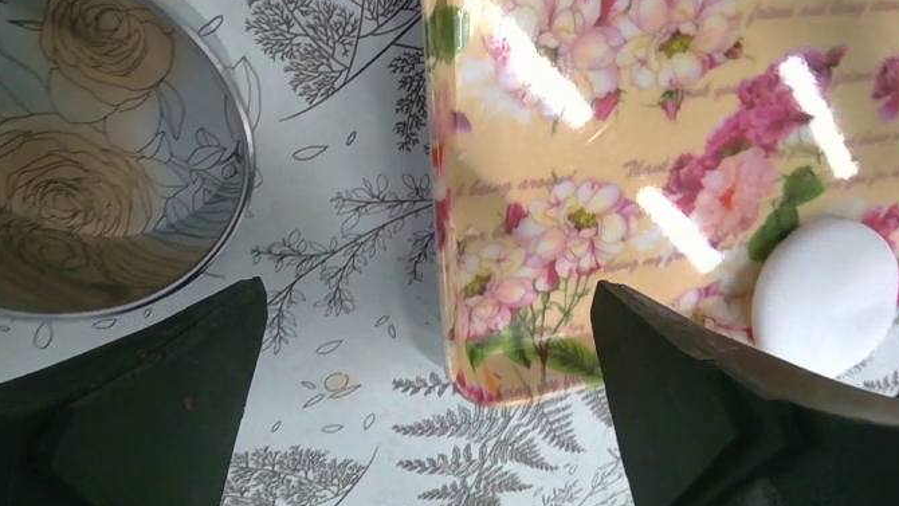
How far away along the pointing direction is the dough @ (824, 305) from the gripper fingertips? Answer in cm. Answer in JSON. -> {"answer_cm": 2.8}
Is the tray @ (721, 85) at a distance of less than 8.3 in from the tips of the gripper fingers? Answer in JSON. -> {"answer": true}
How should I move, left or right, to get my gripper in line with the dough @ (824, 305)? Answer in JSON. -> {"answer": "right"}
